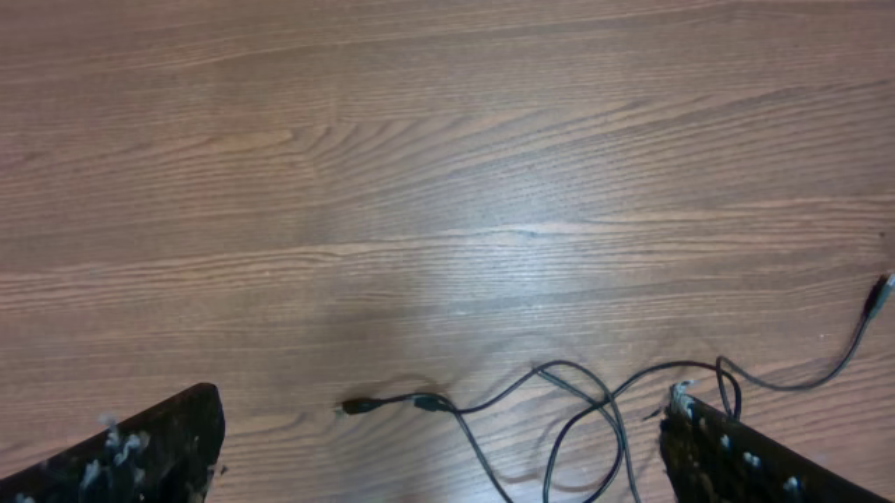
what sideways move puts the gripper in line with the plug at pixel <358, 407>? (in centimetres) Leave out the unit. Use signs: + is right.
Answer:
-8.8
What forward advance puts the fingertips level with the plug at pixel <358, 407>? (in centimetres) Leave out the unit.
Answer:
25.7
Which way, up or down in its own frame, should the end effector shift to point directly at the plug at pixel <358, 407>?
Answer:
down
